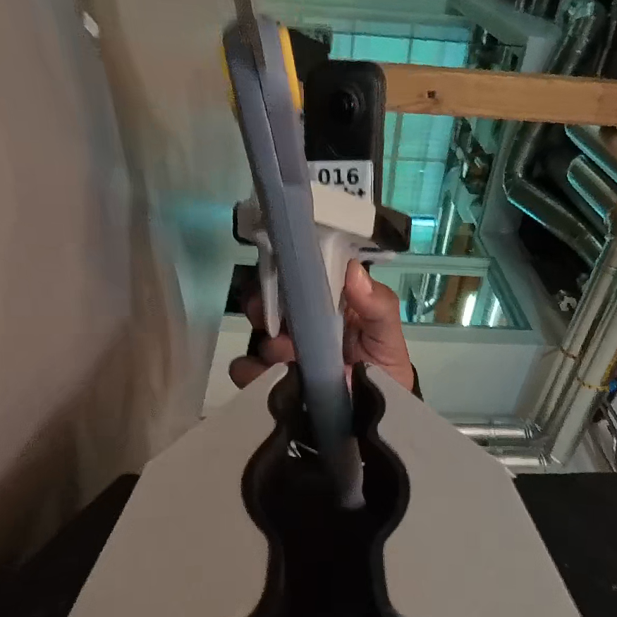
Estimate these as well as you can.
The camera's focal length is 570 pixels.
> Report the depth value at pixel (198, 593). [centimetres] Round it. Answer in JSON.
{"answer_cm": 7}
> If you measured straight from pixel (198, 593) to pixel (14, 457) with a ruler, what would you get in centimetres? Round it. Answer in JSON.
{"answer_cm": 5}
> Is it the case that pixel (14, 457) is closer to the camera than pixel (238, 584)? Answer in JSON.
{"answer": false}
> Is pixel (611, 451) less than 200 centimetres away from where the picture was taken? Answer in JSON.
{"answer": false}
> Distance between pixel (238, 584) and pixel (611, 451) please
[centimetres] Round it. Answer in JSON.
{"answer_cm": 386}
